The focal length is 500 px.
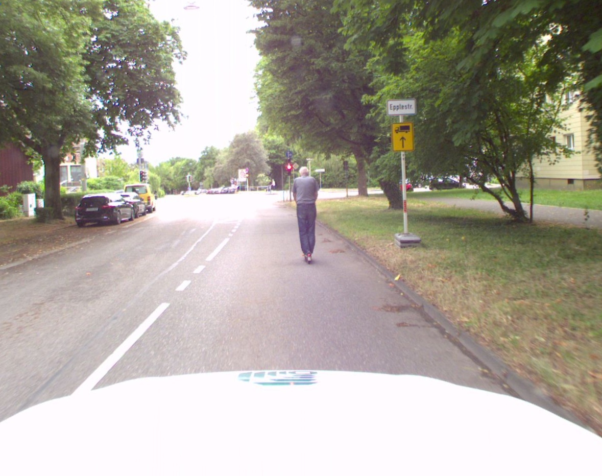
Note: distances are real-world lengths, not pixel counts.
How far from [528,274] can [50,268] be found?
27.5ft

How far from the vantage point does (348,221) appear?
17093 millimetres

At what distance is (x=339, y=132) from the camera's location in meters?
20.4

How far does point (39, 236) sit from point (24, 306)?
12.0 m

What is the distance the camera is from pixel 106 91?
2065 centimetres

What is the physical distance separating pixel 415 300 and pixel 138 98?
17027 millimetres

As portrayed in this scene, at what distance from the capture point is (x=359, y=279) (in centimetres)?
812

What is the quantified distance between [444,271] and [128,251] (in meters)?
7.72

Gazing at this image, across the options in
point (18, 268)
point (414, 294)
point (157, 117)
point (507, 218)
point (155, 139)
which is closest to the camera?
point (414, 294)

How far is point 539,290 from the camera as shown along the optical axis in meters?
5.86

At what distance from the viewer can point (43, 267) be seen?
32.3 feet

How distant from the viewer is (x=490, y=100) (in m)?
10.9

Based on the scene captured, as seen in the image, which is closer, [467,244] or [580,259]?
[580,259]

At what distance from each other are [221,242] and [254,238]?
1.35 metres

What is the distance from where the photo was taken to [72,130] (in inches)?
591

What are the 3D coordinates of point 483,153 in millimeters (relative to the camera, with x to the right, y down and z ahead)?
(4472, -2082, 12401)

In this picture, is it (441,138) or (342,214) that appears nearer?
(441,138)

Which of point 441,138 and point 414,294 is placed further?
point 441,138

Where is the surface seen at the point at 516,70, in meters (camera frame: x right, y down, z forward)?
(5.24, -4.05, 12.06)

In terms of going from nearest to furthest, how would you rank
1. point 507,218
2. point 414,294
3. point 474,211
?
point 414,294 < point 507,218 < point 474,211

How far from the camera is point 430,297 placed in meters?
6.24

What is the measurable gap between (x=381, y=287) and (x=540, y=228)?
6.73m

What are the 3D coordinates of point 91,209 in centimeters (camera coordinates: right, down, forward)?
(-910, -122, 2092)
